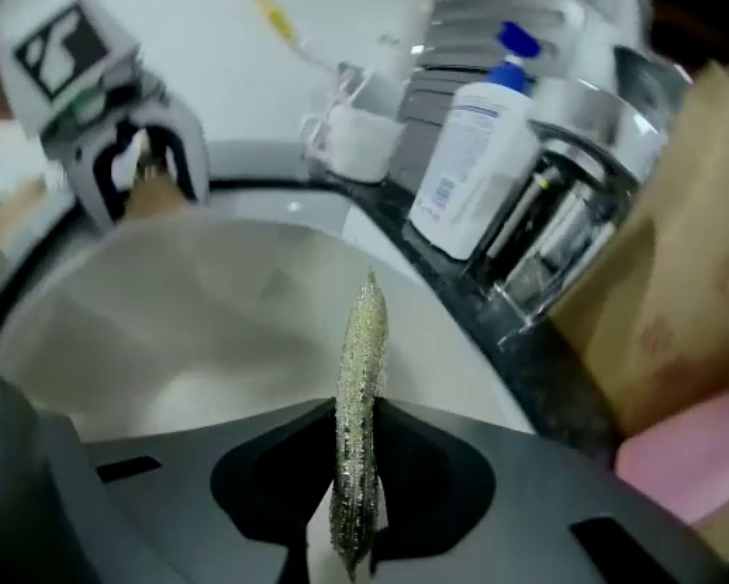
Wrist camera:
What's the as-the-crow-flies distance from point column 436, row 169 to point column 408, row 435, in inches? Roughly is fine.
8

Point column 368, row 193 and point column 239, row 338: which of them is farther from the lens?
point column 368, row 193

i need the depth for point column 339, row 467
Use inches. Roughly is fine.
3

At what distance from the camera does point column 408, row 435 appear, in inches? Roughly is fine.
3

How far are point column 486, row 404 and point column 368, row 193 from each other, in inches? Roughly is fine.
10

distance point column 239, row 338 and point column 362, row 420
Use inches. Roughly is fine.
5

